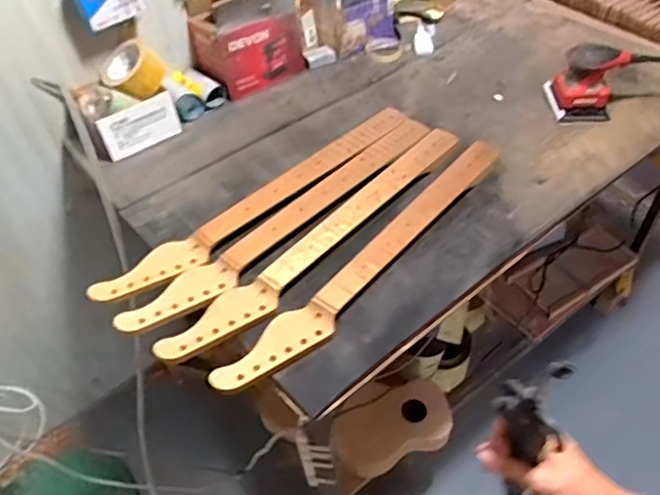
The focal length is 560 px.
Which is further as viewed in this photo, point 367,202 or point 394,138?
point 394,138

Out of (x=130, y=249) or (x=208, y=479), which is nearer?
(x=130, y=249)

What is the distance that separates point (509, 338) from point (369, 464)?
1.880 feet

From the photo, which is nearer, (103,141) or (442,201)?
(442,201)

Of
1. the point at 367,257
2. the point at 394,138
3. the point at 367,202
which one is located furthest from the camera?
the point at 394,138

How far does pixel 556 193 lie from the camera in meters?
0.97

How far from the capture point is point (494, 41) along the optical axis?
127.7cm

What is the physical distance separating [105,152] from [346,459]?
798 millimetres

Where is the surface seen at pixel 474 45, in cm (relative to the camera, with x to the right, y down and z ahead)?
(33.5, -46.9, 128.4)

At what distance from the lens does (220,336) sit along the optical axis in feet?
2.62

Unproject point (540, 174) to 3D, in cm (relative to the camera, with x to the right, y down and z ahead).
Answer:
(40.2, -14.0, 104.7)

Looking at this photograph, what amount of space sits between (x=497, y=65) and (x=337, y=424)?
2.876 ft

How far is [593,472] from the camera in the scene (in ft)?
1.70

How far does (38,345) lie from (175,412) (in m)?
0.43

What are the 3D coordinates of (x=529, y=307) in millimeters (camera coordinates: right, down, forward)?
(556, 166, 1523)

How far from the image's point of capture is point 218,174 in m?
1.06

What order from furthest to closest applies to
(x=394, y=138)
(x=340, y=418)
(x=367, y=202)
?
(x=340, y=418) → (x=394, y=138) → (x=367, y=202)

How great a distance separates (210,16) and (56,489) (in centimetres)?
119.6

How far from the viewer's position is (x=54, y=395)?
1518mm

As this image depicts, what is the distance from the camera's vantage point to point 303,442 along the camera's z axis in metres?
0.94

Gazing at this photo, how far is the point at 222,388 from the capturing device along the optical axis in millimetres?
743

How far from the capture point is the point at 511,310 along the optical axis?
1.54 metres

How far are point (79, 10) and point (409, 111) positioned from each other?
644 mm
